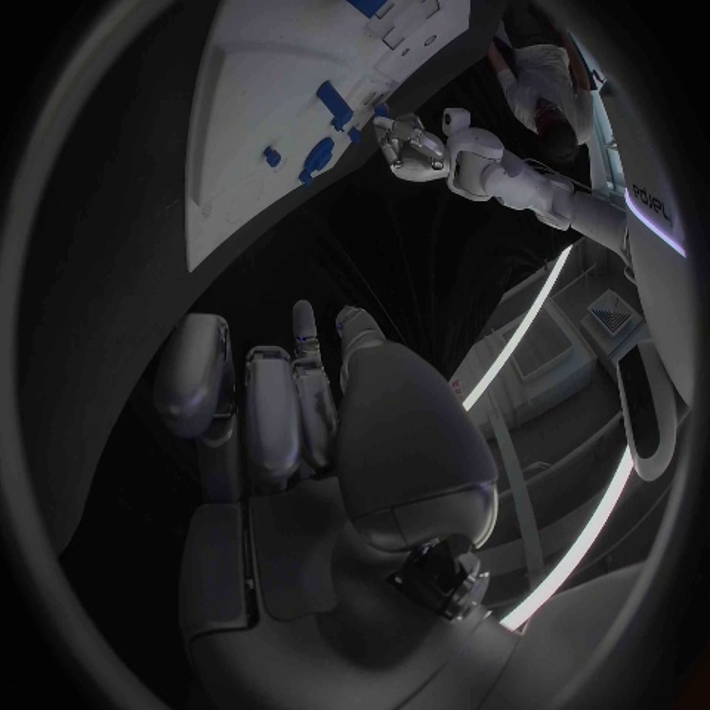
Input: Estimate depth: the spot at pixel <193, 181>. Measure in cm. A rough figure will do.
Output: Approximately 10 centimetres
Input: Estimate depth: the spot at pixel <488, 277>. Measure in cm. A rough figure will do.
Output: Approximately 106 centimetres
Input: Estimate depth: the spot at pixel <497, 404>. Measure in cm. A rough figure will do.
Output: Approximately 174 centimetres
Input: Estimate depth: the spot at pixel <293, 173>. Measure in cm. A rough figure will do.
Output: Approximately 27 centimetres
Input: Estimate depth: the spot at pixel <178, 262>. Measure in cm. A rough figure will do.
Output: Approximately 17 centimetres
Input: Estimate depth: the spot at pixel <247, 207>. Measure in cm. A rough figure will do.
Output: Approximately 23 centimetres
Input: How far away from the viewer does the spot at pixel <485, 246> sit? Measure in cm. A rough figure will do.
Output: Approximately 95 centimetres
